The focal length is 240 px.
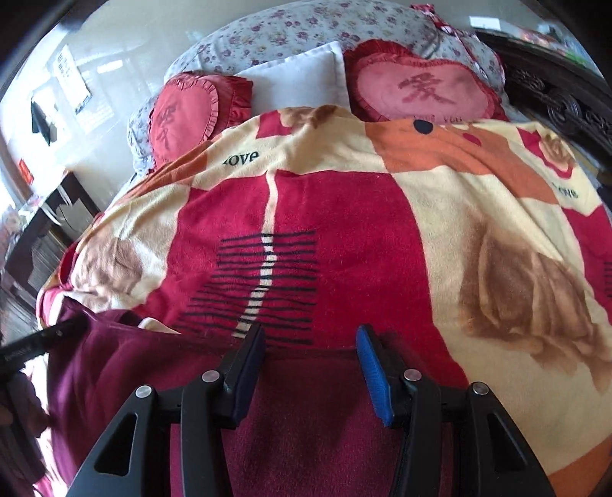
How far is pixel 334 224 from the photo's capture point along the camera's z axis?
0.194 metres

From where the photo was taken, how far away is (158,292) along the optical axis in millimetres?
214

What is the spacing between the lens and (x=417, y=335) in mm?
136

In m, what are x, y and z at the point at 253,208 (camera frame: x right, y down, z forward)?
(-0.056, -0.064, 0.231)

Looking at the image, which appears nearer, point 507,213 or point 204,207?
point 507,213

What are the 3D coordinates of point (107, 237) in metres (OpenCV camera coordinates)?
(-0.293, -0.049, 0.249)

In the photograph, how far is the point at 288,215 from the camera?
212 millimetres

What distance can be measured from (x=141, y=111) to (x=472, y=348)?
3.287 feet

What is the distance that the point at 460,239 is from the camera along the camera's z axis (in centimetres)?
15.2

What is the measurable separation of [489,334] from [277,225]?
19.8 cm

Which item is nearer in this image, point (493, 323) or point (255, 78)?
point (493, 323)

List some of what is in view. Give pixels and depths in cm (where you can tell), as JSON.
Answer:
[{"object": "dark table", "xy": [49, 226]}, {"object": "white pillow", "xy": [298, 77], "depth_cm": 39.6}]

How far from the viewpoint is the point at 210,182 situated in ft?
0.889

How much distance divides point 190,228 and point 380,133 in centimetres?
27.7

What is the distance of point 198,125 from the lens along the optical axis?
40.1 cm

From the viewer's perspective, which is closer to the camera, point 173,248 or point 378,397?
point 378,397

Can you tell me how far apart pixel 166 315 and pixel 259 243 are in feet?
0.355

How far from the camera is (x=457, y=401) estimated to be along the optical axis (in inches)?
2.41
